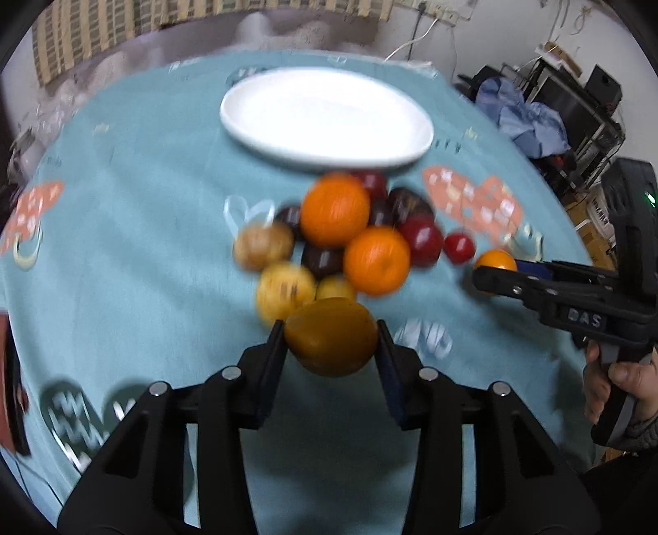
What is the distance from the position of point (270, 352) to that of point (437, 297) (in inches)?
5.69

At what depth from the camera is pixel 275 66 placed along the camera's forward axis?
35.6 centimetres

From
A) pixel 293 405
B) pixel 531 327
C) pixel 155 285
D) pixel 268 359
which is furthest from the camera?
pixel 531 327

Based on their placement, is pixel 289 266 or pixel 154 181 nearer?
pixel 289 266

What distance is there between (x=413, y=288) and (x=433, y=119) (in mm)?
304

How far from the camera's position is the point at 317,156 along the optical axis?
0.20 metres

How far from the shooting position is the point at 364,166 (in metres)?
0.21

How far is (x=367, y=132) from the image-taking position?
0.28 metres

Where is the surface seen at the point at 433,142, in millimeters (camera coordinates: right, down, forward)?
(147, -166, 303)

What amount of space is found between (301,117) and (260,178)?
0.12 m

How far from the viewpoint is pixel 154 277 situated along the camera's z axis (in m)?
0.16

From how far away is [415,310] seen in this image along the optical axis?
18.0cm

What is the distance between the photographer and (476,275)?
167 mm

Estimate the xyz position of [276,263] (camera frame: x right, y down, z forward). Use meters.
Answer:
(-0.033, 0.001, 0.159)

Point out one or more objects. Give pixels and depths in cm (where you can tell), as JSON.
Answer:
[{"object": "counter", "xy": [136, 263], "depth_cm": 16.0}, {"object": "brownish-yellow fruit", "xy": [331, 336], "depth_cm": 10.2}, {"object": "white plate", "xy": [262, 136]}]

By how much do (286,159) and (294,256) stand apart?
9.1 cm

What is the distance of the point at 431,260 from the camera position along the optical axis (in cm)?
18.3

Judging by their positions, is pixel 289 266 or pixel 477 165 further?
pixel 477 165
